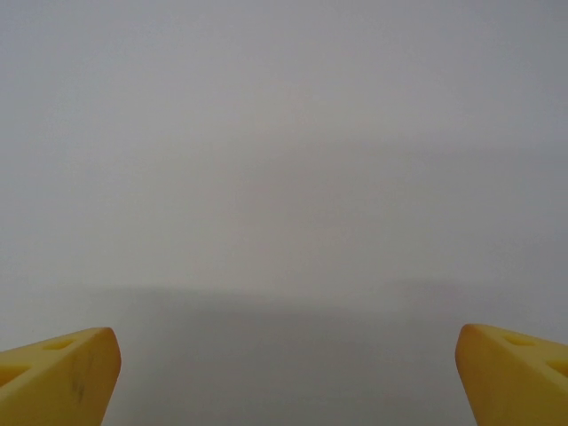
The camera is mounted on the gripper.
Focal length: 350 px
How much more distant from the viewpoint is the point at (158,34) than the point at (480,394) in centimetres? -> approx. 15.0 centimeters
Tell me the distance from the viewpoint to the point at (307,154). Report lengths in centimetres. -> approx. 17.5 centimeters
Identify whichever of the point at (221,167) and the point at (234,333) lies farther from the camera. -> the point at (221,167)
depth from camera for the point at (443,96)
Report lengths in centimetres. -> approx. 20.3 centimeters
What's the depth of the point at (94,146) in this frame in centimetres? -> approx. 17.6 centimeters
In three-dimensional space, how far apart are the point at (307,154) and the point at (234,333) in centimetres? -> approx. 9.3 centimeters
